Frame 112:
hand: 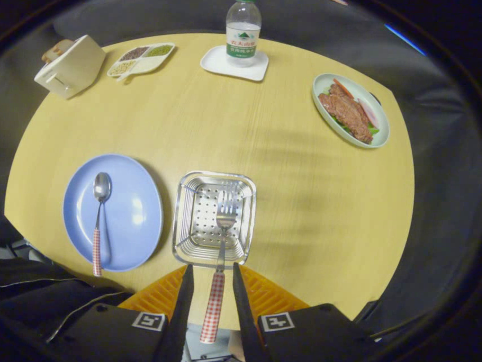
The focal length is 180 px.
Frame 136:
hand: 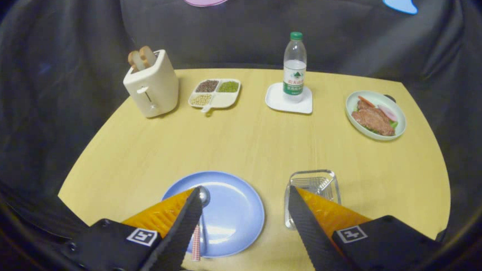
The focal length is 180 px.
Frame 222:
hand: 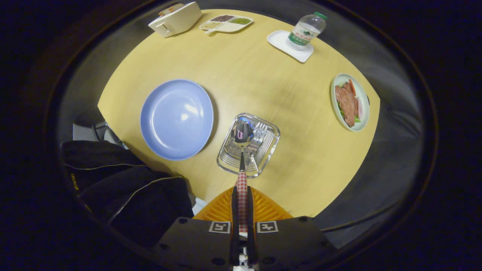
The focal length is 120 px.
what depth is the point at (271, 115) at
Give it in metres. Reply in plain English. Looks like 0.284 meters.
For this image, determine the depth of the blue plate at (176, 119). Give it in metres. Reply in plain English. The depth is 0.271 meters.
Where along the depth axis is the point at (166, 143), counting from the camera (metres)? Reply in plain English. 0.281 meters, roughly.
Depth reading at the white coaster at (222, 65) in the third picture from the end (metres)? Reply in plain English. About 0.319 meters.
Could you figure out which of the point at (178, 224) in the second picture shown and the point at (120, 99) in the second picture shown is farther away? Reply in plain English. I'd go with the point at (120, 99) in the second picture shown.
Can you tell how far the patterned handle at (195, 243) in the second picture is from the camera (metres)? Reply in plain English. I'd estimate 0.260 meters.
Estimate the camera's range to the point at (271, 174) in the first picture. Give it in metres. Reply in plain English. 0.295 meters or so.
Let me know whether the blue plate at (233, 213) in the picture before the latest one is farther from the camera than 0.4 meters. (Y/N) N
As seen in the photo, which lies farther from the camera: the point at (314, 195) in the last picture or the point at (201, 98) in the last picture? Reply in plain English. It's the point at (314, 195) in the last picture.
